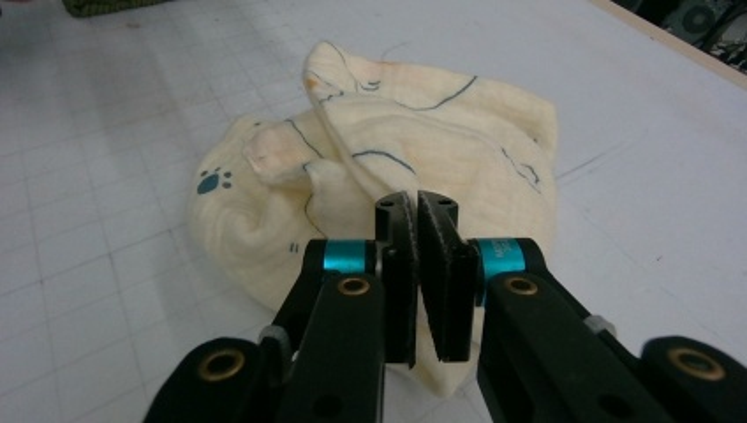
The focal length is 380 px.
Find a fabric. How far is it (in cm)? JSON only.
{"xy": [407, 127], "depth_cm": 11.9}
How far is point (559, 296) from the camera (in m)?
0.065
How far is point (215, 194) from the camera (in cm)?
14.5
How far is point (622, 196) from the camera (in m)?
0.203
